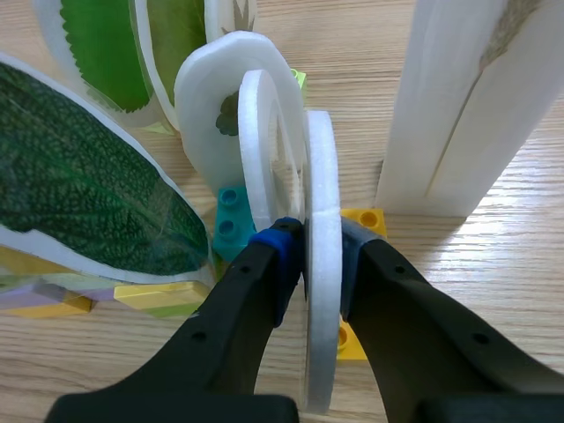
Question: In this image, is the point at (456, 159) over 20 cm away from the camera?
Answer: nope

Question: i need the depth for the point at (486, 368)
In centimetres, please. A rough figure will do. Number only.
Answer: 7

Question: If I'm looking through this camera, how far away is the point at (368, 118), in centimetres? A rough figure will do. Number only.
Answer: 21

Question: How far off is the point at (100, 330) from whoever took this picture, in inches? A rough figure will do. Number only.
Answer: 7

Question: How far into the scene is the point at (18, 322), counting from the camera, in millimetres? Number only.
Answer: 179

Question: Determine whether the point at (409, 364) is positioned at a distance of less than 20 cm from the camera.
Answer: yep

